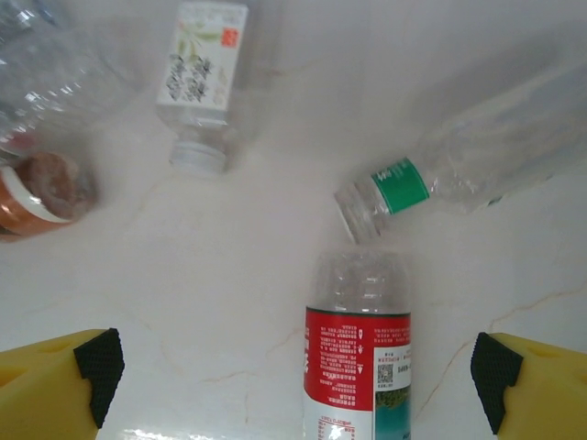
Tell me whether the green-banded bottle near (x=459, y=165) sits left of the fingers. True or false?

False

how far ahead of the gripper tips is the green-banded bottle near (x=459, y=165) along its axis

0.144 m in the pointing direction.

